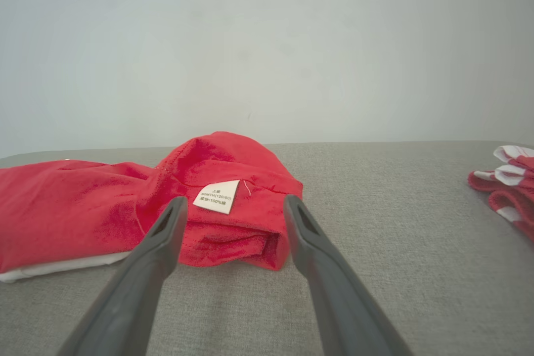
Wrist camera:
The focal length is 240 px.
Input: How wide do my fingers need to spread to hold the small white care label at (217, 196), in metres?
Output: approx. 0.025m
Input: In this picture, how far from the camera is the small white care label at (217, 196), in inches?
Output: approx. 6.8in
